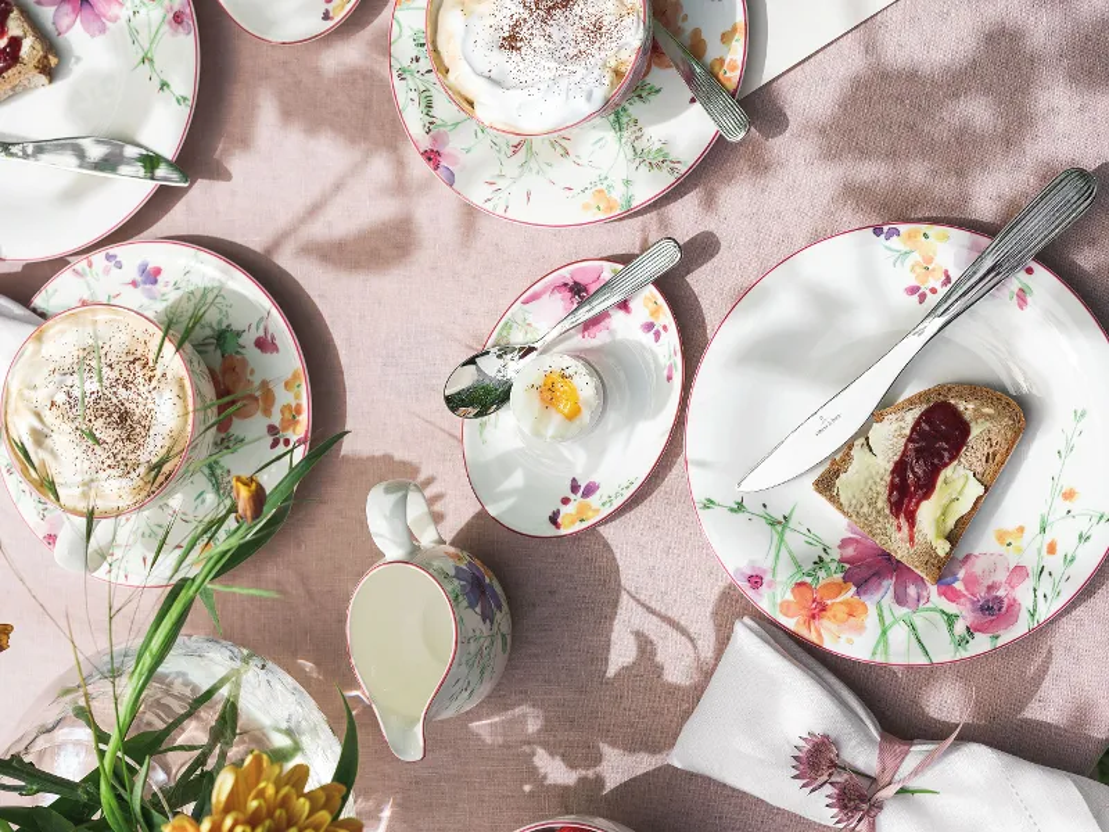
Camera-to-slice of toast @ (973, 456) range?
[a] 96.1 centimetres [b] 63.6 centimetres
[b] 63.6 centimetres
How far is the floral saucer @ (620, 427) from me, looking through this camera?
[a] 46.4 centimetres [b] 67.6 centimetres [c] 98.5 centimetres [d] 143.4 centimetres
[b] 67.6 centimetres
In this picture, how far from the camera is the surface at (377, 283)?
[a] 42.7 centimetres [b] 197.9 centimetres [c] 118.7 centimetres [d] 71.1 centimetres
[d] 71.1 centimetres
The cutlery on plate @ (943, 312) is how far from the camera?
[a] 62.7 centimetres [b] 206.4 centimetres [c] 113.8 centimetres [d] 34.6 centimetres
[a] 62.7 centimetres
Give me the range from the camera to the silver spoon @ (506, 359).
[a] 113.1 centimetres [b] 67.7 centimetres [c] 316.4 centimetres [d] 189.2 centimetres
[b] 67.7 centimetres
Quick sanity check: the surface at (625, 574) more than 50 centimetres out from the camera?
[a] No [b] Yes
[b] Yes
